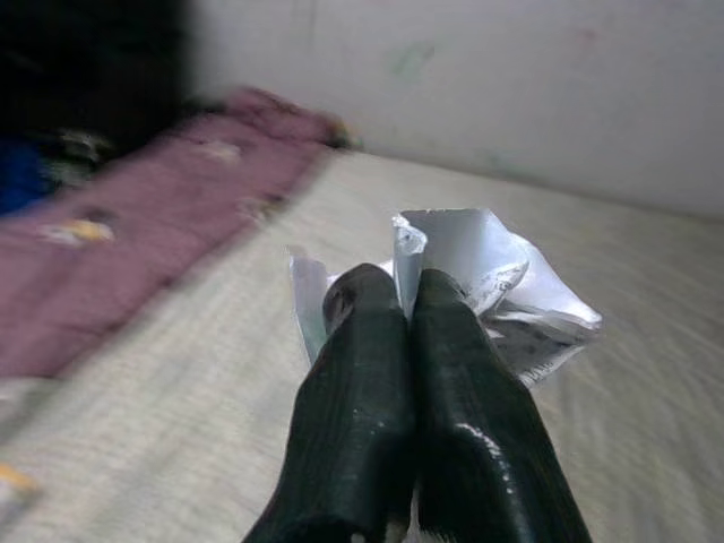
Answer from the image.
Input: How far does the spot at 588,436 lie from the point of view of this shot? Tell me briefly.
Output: The camera is 579 millimetres from the spot at 588,436.
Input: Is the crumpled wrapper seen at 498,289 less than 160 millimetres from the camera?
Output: yes
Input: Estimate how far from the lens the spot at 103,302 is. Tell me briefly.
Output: Depth: 666 millimetres.
